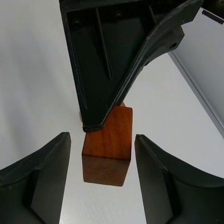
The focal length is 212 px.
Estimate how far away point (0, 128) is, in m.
0.394
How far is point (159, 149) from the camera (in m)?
0.111
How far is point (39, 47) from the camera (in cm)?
50.5
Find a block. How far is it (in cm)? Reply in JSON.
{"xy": [107, 147], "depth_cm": 12.9}
